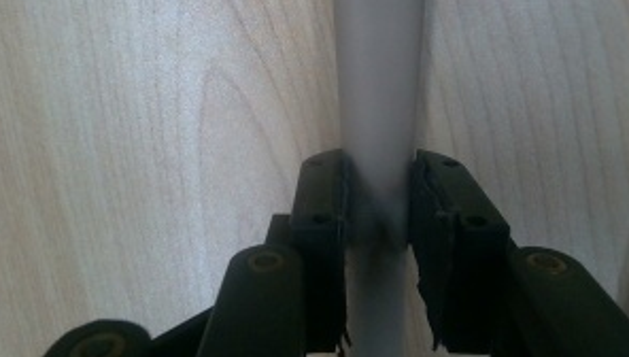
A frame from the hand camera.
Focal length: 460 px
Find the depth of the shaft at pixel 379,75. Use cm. Looks like 8.9 centimetres.
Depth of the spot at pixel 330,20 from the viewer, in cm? I'd say 11.6 centimetres.
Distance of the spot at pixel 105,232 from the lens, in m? Roughly 0.124 metres.
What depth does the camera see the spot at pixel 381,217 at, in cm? Maybe 9.4 centimetres.
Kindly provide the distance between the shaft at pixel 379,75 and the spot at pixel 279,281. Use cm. Best guess: 4.4 centimetres.
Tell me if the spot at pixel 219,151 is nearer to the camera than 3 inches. No.
